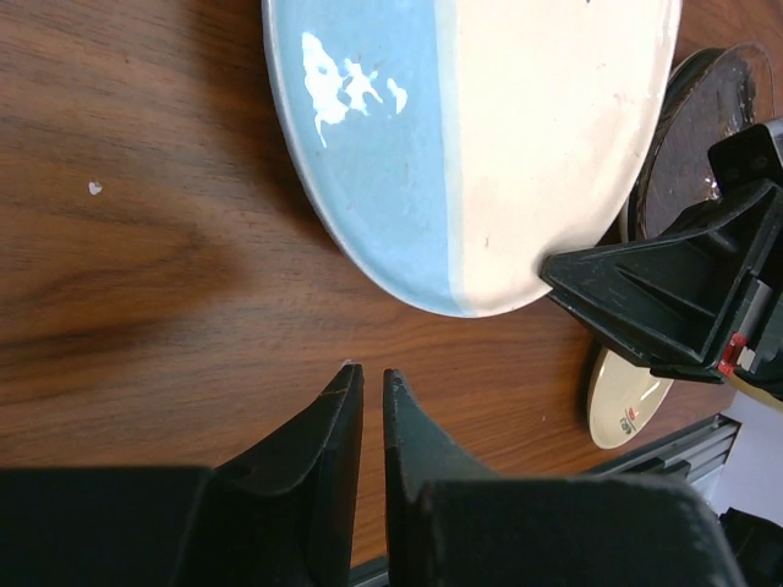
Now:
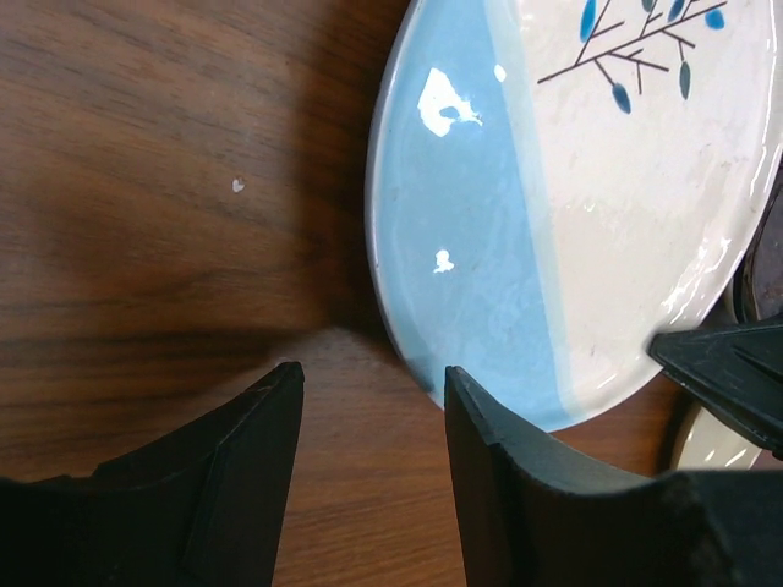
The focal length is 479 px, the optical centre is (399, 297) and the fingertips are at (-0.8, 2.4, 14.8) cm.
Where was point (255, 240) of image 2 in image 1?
[123, 239]
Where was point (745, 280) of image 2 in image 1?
[638, 202]
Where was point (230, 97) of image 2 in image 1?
[69, 101]
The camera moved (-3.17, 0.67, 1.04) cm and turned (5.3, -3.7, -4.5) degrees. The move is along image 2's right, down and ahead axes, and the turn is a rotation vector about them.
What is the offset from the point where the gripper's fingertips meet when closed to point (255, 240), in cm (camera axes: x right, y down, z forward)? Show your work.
Match in image 1: (123, 239)
Lens distortion: small
Corrected for the turn = (123, 239) rotated by (-5.3, 3.7, 4.5) degrees = (168, 265)
Shift in x = 168 - 255 = -87 px
Pixels from centre = 168 - 399 = -231 px
Depth = (focal length * move right - pixels from centre * move ahead) / shift = (479 * (-3.17) - (-231) * 1.04) / (-87) = (-1518.43 - (-240.24)) / (-87) = -1278.19 / (-87) = 14.7 cm
Right of the camera = (x - centre x) * depth / focal length = (255 - 399) * 14.7 / 479 = -4.4 cm
Down from the camera = (y - centre y) * depth / focal length = (240 - 297) * 14.7 / 479 = -1.7 cm
From the fingertips = (right, down, depth) - fingertips = (-4.4, -1.7, 14.7) - (-0.8, 2.4, 14.8) = (-3.6, -4.1, -0.1) cm
If I closed now, would that point be between the fingertips? no
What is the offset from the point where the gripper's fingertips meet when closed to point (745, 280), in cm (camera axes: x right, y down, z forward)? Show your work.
Match in image 1: (638, 202)
Lens distortion: small
Corrected for the turn = (638, 202) rotated by (-5.3, 3.7, 4.5) degrees = (680, 265)
Shift in x = 680 - 745 = -65 px
Pixels from centre = 680 - 399 = 281 px
Depth = (focal length * move right - pixels from centre * move ahead) / shift = (479 * (-3.17) - 281 * 1.04) / (-65) = (-1518.43 - 292.24) / (-65) = -1810.67 / (-65) = 27.9 cm
Right of the camera ≈ 20.5 cm
Down from the camera ≈ -1.0 cm
From the fingertips = (right, down, depth) - fingertips = (20.5, -1.0, 27.9) - (-0.8, 2.4, 14.8) = (21.3, -3.4, 13.1) cm
If I closed now, would that point be between the fingertips? no
